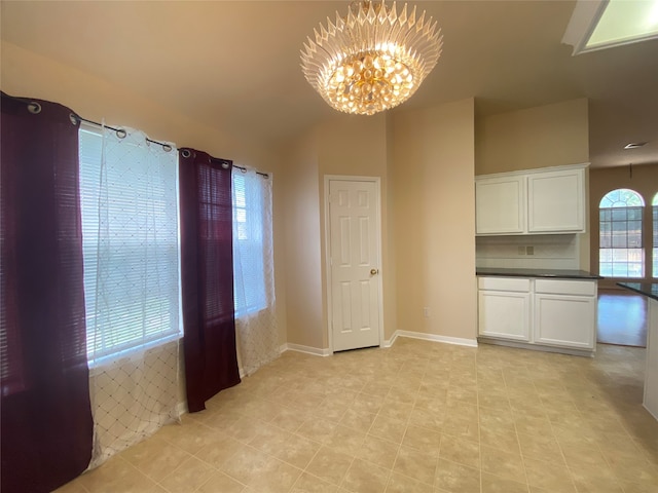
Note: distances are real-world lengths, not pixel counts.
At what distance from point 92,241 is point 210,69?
1413 millimetres

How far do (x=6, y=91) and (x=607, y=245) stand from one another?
1005 cm

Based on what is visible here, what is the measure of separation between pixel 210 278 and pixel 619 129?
241 inches

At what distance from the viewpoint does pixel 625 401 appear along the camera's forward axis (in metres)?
2.11

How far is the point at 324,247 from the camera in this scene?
3090 mm

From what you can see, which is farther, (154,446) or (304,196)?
(304,196)

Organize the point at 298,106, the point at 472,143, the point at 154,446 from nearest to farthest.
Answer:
1. the point at 154,446
2. the point at 298,106
3. the point at 472,143

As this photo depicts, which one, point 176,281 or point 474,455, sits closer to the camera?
point 474,455

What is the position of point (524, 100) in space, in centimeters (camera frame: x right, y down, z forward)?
(226, -169, 310)

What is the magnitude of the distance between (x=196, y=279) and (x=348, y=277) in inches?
65.2

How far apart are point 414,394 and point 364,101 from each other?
7.43 feet

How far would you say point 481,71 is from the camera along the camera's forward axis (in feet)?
8.25

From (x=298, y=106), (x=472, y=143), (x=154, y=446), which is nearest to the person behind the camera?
(x=154, y=446)

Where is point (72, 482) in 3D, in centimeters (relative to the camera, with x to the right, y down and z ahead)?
(-146, 135, 153)

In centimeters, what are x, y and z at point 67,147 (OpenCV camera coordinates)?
(-144, -55, 148)

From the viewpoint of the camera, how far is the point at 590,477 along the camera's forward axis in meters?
1.46

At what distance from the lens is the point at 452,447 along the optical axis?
1695mm

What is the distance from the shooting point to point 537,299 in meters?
2.98

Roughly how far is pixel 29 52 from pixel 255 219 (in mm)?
1781

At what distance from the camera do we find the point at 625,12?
180cm

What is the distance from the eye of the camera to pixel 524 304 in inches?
119

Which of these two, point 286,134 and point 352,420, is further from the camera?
point 286,134

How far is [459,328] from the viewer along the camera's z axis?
129 inches
